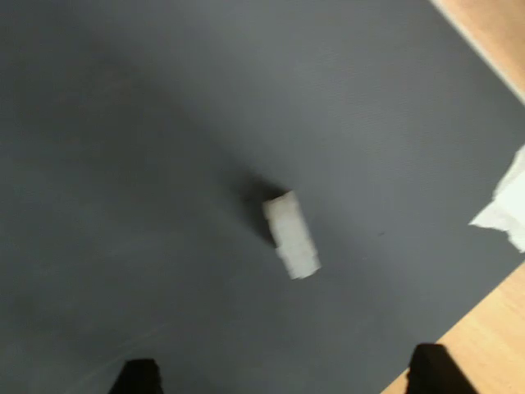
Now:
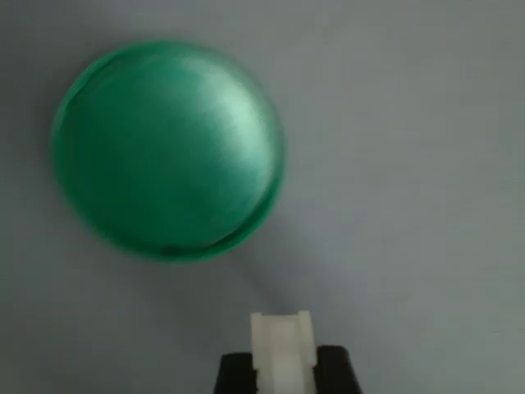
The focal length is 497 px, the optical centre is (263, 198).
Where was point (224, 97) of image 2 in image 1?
out of view
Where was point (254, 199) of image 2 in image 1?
out of view
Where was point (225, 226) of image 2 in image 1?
out of view
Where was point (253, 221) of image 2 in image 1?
out of view
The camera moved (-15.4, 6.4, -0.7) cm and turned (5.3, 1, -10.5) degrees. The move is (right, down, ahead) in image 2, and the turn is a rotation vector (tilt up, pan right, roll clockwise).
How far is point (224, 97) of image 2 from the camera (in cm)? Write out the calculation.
Same point in image 1: out of view, so can't triangulate
Depth by eye: about 19.3 cm
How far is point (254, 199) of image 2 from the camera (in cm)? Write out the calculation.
Same point in image 1: out of view, so can't triangulate
Depth by eye: about 20.3 cm
